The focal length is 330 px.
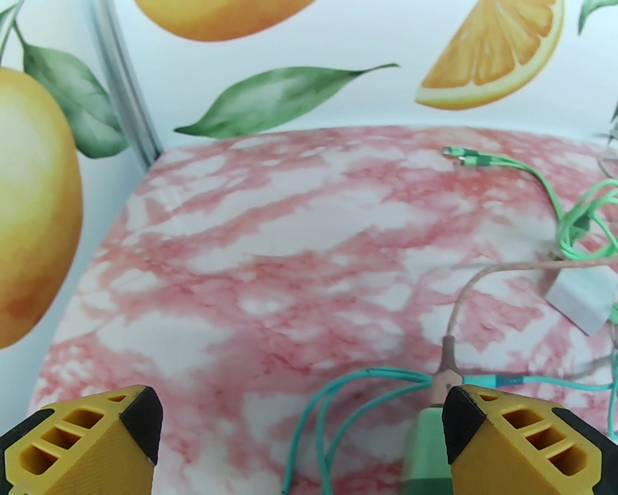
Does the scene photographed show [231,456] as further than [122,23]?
No

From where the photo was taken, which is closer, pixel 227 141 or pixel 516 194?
pixel 516 194

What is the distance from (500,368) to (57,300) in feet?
1.345

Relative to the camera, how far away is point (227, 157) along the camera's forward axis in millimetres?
361

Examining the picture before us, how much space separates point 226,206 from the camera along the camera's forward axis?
29.4 cm

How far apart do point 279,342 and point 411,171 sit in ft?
0.660

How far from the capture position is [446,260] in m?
0.214

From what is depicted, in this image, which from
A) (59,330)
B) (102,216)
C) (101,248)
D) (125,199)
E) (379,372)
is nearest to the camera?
(379,372)

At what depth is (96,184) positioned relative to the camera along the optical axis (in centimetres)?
35.5

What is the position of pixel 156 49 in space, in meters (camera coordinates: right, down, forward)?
(-0.192, -0.267, 0.339)

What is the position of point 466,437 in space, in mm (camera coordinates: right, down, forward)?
(49, 55, 73)

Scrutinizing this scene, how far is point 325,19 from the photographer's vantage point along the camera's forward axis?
30.7cm

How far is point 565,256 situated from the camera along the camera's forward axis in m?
0.167

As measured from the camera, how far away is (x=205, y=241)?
266 mm

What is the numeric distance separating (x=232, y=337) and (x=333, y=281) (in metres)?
0.076

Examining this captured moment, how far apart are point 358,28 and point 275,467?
1.366 ft

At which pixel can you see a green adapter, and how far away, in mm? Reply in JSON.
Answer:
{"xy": [425, 449], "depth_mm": 102}

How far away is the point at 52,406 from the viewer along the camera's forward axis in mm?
62
